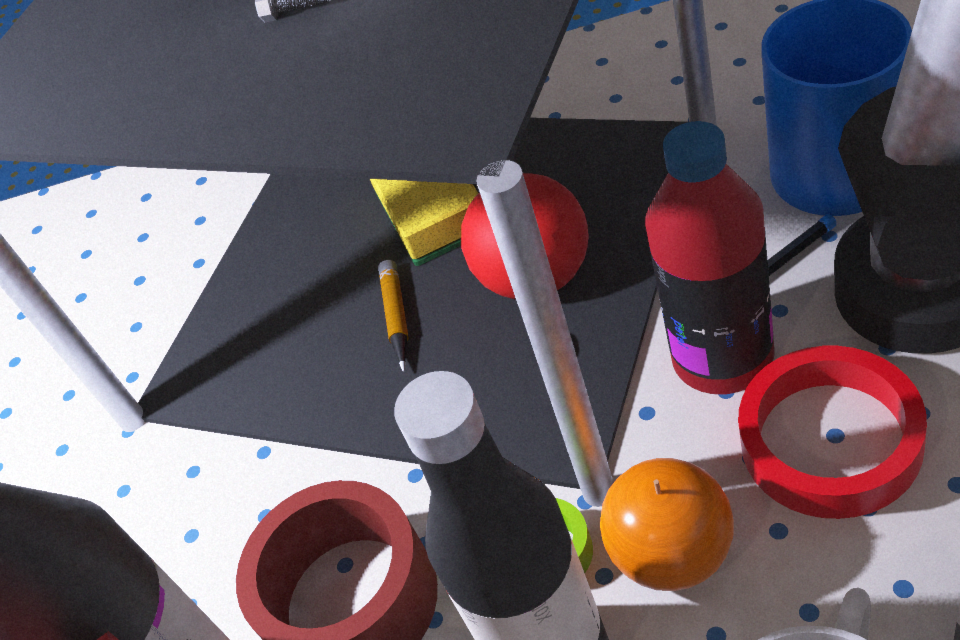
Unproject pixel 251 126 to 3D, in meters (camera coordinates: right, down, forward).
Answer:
(-0.105, -0.089, 0.521)

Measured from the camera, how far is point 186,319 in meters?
0.808

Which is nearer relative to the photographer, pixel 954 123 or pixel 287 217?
pixel 954 123

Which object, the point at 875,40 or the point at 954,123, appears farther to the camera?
the point at 875,40

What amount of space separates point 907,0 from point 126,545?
2.241 feet

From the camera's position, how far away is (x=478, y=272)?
0.710m

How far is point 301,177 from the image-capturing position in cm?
87.9

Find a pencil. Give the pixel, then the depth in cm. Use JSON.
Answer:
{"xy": [801, 243], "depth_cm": 71.0}

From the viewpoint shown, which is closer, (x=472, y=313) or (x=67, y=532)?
(x=67, y=532)

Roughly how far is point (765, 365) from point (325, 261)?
1.061ft

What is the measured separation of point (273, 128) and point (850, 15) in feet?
1.279

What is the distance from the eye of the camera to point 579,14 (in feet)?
7.849

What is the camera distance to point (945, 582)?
0.562 m

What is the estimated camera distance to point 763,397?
2.064ft

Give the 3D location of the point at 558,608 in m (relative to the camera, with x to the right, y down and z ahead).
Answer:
(0.034, 0.125, 0.492)

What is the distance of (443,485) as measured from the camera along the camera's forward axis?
430 mm

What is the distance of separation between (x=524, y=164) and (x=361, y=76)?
0.313 m

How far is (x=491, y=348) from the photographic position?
722 mm
